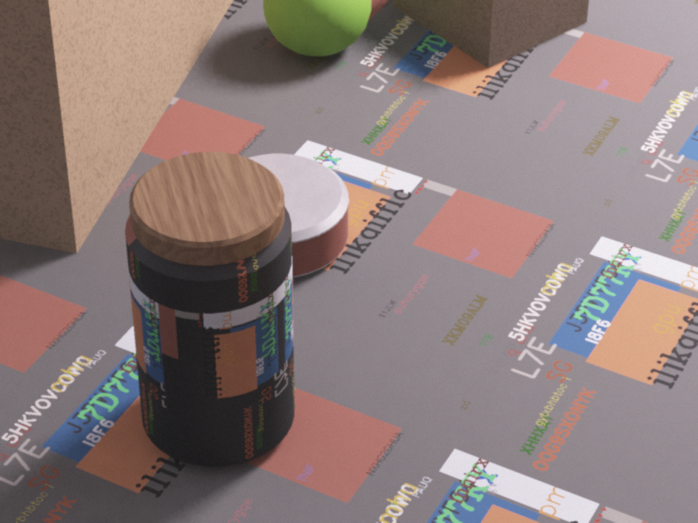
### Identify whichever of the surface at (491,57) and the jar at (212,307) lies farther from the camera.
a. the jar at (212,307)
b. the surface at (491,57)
b

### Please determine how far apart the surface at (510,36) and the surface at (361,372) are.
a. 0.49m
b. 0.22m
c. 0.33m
c

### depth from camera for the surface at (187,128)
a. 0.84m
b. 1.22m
b

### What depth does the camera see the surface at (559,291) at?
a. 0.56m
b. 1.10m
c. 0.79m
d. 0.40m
b

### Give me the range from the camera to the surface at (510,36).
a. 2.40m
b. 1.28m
b

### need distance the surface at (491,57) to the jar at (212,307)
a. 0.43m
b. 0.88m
a

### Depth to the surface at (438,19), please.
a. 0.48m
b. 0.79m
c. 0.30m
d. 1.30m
d

